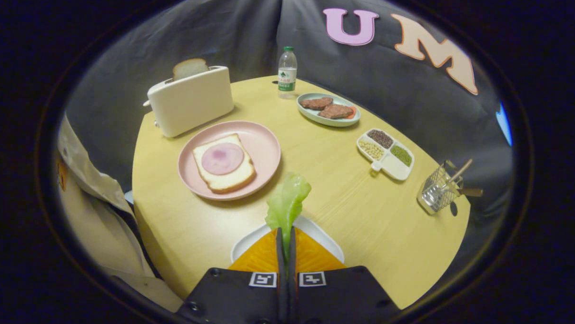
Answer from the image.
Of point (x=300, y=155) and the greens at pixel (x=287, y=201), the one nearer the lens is the greens at pixel (x=287, y=201).
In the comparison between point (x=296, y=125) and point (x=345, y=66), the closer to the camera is point (x=296, y=125).
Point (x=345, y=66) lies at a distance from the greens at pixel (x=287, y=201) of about 688 mm.
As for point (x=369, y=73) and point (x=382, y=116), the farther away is point (x=382, y=116).
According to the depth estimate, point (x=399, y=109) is 447 mm from the camera.
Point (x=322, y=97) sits 505 mm from the camera.
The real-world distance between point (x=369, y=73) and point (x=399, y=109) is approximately 202 mm.
